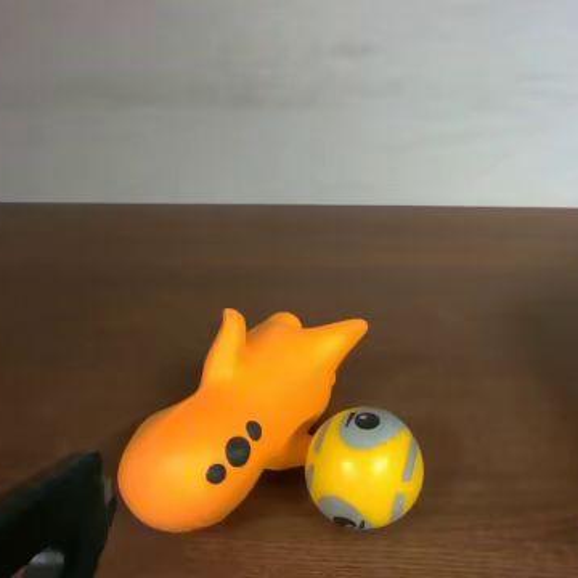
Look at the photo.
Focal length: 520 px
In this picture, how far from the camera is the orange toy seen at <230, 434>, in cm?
24.9
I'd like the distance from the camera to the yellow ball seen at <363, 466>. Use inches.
9.2
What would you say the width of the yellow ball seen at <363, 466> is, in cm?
5.6
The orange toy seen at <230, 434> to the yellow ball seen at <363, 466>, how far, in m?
0.066
